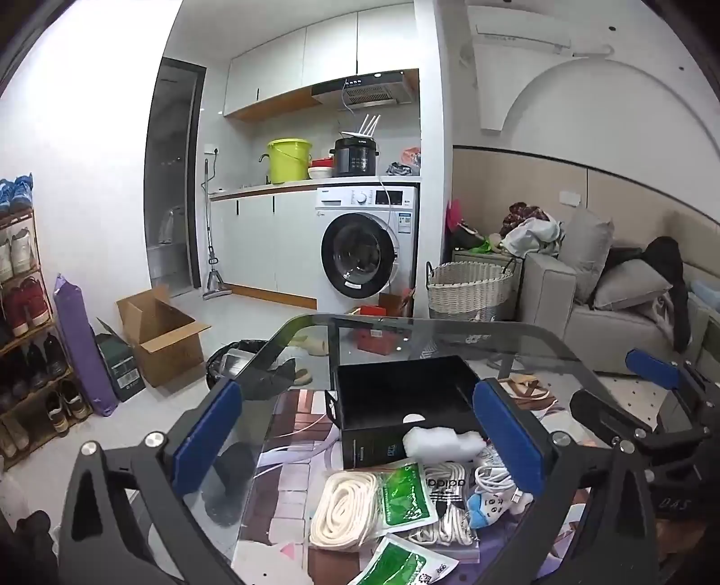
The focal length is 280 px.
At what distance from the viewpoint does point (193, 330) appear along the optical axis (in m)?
1.029

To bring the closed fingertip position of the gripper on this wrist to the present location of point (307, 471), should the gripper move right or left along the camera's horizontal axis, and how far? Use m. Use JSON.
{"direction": "left", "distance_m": 0.055}

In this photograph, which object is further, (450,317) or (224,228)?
(224,228)

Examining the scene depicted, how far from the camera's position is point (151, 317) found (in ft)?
3.612

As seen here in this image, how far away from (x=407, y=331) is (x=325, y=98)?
190.6 cm

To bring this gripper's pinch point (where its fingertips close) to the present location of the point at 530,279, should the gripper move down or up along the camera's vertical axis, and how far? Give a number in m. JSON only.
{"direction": "up", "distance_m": 0.142}

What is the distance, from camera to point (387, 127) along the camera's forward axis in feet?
5.942

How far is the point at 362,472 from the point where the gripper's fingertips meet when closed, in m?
0.171

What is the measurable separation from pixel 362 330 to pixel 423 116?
1226 millimetres

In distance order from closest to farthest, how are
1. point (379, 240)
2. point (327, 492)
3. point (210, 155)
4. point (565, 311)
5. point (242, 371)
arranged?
point (327, 492) < point (242, 371) < point (565, 311) < point (379, 240) < point (210, 155)

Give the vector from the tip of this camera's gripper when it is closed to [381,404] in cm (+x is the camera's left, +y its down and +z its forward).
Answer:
(-3.1, 10.5, 22.1)

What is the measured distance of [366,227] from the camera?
142.5cm

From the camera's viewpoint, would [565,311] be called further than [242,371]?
Yes

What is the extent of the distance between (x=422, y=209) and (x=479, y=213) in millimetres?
607

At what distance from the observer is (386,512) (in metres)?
0.195

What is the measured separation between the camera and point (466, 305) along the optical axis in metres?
1.167

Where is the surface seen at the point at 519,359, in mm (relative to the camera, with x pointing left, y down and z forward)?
(-340, 126, 503)

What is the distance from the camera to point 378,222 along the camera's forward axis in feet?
4.562

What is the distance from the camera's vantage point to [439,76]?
1.101 metres

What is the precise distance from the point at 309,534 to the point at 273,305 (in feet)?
6.321

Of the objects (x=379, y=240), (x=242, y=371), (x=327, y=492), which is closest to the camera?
(x=327, y=492)

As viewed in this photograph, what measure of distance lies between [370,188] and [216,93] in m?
1.896

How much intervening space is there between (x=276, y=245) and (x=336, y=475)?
183.8 cm

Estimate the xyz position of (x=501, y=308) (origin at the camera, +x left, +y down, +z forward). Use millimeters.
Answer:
(-705, 43, 1246)

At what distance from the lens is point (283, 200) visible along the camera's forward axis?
1.757m

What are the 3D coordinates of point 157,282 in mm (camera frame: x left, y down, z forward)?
(1656, -140, 1832)
